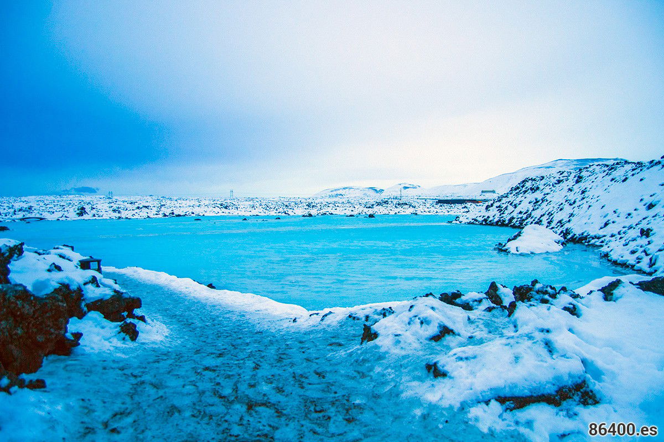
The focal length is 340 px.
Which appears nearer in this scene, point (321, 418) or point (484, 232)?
point (321, 418)

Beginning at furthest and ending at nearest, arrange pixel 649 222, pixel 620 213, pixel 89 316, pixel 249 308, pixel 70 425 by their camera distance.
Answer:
pixel 620 213
pixel 649 222
pixel 249 308
pixel 89 316
pixel 70 425

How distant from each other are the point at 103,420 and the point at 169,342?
2.38m

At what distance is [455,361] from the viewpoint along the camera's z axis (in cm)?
427

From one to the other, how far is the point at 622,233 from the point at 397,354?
53.5 feet

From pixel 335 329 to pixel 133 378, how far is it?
3252mm

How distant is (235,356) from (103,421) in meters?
1.97

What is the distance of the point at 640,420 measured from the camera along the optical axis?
3162 mm

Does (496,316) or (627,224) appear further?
(627,224)

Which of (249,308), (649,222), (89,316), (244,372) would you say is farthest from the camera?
(649,222)

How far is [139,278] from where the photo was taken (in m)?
11.4

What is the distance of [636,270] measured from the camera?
37.3 feet

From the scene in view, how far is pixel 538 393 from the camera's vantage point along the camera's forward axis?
3.57m

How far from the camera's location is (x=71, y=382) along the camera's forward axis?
4020 millimetres

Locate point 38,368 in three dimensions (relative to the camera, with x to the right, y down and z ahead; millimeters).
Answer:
(-3587, 1802, 4148)

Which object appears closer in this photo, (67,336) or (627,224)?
(67,336)

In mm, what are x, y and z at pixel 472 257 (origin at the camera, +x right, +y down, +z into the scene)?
(6407, 1681, 15508)

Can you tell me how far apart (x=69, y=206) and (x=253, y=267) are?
7581 centimetres

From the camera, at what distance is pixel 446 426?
337 centimetres

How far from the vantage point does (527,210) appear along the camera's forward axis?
31.0 meters

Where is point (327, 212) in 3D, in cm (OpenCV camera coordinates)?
(-100, -171, 7250)

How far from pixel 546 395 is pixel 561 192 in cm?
2997

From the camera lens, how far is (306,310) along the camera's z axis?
8.23 metres
